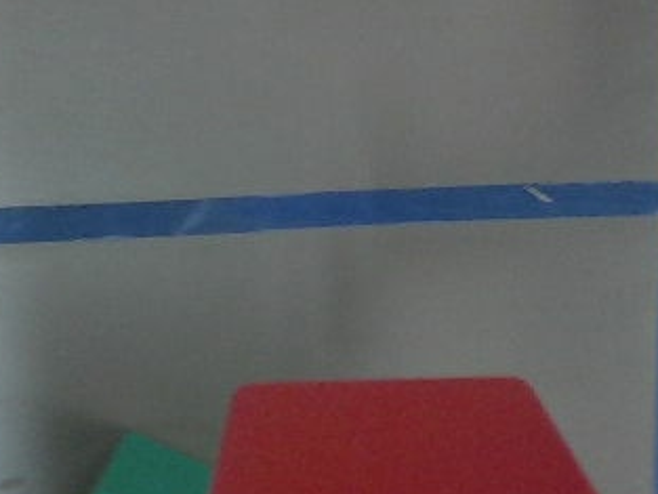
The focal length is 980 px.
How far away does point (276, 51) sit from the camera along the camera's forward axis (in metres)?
0.265

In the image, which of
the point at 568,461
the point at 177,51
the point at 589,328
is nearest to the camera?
the point at 568,461

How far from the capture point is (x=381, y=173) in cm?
27.4

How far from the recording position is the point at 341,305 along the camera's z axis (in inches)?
11.00

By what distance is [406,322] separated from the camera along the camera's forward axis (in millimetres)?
282

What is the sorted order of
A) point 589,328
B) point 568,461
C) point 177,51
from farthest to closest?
1. point 589,328
2. point 177,51
3. point 568,461

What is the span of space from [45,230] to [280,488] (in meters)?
0.164

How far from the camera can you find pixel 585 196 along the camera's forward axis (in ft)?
0.913

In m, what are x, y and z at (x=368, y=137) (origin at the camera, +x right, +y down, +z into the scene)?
(0.011, -0.030, 0.271)

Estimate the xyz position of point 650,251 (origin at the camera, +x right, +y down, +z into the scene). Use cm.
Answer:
(9.2, 0.1, 28.2)

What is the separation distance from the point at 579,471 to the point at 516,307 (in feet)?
0.497

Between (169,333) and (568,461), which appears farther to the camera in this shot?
(169,333)

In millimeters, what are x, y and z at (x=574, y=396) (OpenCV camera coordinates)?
(72, 43, 289)

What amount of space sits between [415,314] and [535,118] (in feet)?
0.211

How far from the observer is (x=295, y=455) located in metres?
0.139

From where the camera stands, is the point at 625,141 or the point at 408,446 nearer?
the point at 408,446

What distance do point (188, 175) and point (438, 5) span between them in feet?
0.271

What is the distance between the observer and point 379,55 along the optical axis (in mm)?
267

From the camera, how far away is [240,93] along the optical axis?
26.7 cm

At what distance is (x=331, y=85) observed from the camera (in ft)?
0.878

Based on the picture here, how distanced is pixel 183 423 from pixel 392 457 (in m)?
0.157

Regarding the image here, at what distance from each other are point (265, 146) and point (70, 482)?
11.2cm
